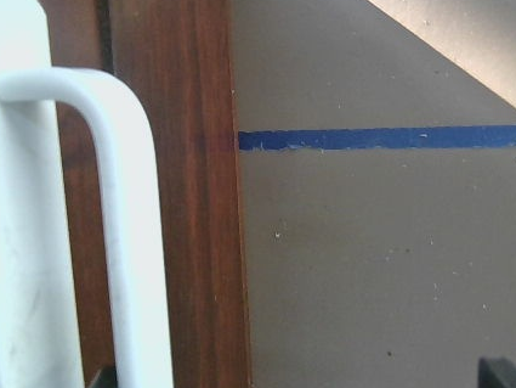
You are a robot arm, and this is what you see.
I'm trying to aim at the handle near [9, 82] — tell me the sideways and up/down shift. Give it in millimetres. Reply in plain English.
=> I'd say 67 mm to the left and 80 mm up.
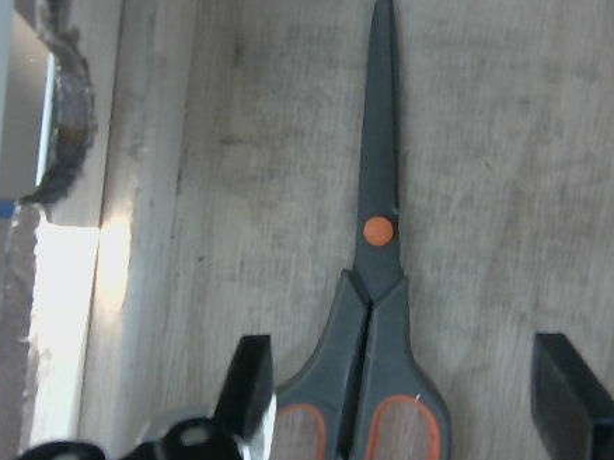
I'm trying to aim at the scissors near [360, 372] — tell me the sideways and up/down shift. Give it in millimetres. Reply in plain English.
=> I'd say 11 mm to the left and 32 mm down.
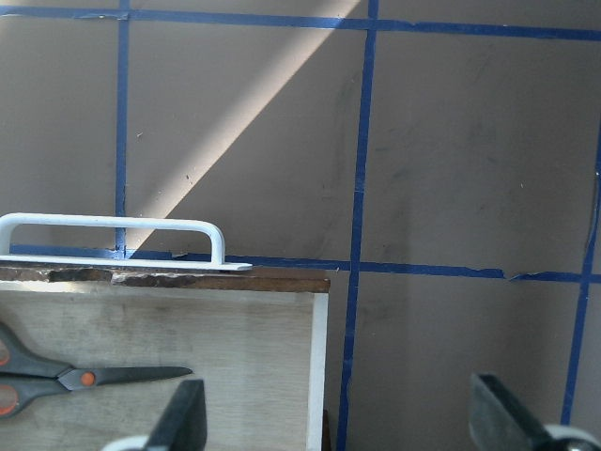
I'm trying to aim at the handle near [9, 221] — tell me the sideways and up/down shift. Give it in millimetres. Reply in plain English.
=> I'd say 218 mm to the left and 47 mm up.
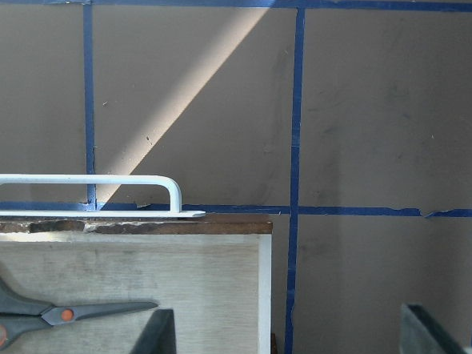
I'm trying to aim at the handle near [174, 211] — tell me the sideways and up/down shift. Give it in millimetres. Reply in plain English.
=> I'd say 81 mm to the left and 16 mm up.
